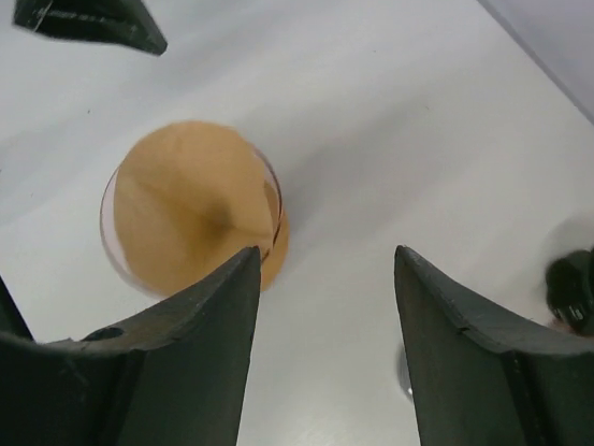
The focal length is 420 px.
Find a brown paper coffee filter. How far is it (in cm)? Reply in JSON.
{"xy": [197, 202], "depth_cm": 31.6}
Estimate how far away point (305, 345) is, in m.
0.45
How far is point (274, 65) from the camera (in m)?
0.55
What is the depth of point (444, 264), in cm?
48.7
